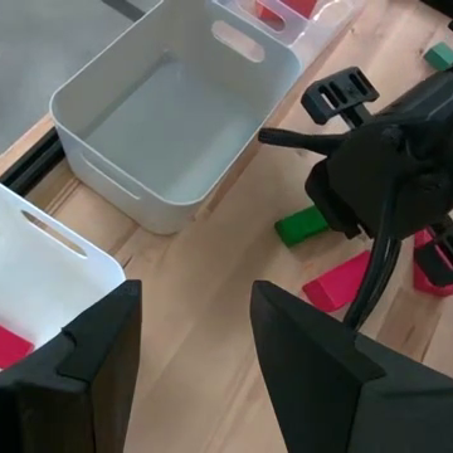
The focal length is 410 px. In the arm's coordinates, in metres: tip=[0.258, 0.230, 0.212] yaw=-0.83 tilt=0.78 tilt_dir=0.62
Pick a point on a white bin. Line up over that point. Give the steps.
White bin: pixel (13, 272)
Spot straight below the gripper: (147, 375)
Offset right in the image ≈ -0.110 m
Offset up in the image ≈ 0.077 m
Image right, in the arm's axes = (cos(yaw), sin(yaw)) = (cos(-0.83), sin(-0.83)) = (0.675, -0.738)
Image up, in the arm's axes = (-sin(yaw), cos(yaw)) = (0.738, 0.675)
Move = offset right × image right + offset up × image up = -0.110 × (0.675, -0.738) + 0.077 × (0.738, 0.675) = (-0.017, 0.133) m
Target = tip + move = (0.258, 0.230) + (-0.017, 0.133) = (0.241, 0.363) m
Length of the move = √((-0.017)² + 0.133²) = 0.134 m
Already lined up (within 0.02 m)? 0.134 ≥ 0.02, so no
